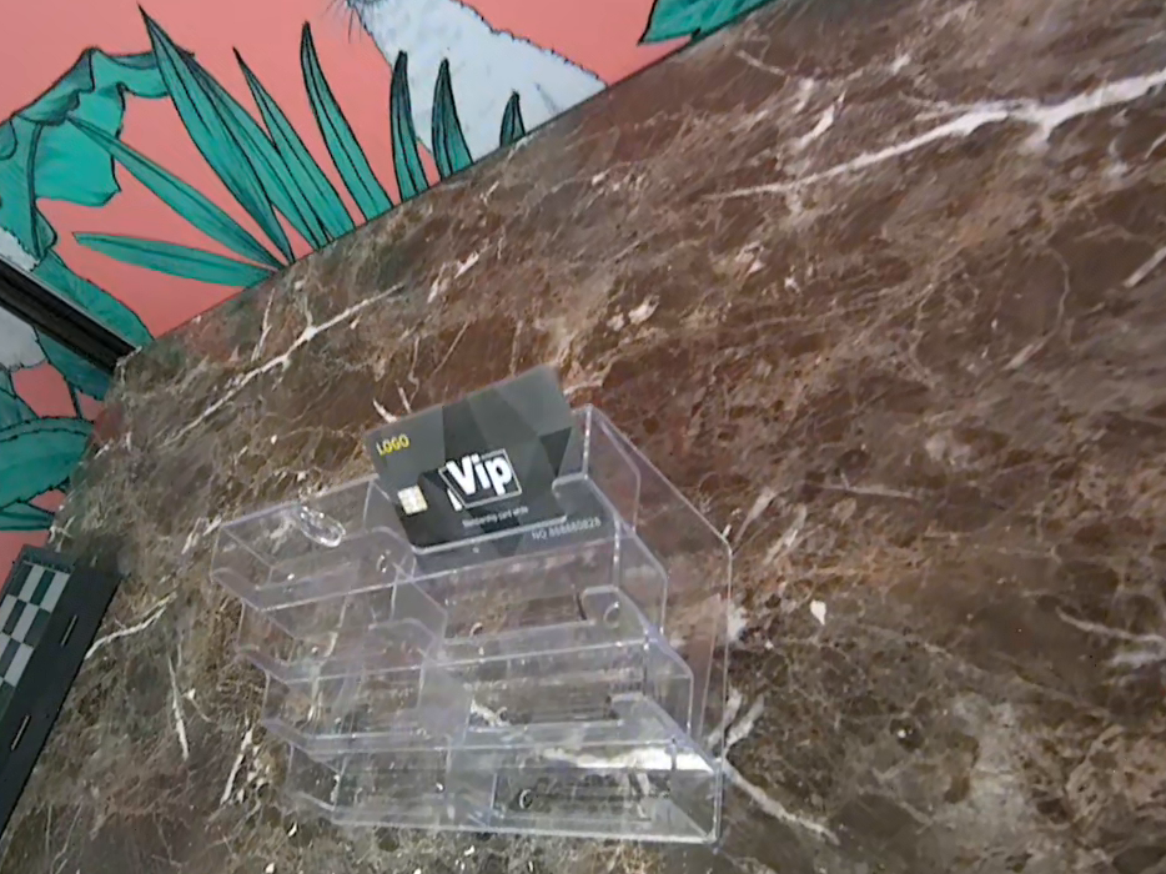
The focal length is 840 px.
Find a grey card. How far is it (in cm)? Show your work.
Pixel: (466, 463)
Edges: (458, 401), (507, 532)
Apparent span = √((507 − 458)² + (532 − 401)²) = 140 px
Actual span ≈ 4.4 cm
Distance = focal length × actual span ÷ apparent span = 840 × 4.4 ÷ 140 = 26.4 cm
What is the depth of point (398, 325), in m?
0.545
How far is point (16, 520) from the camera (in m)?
0.823
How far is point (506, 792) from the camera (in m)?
0.341
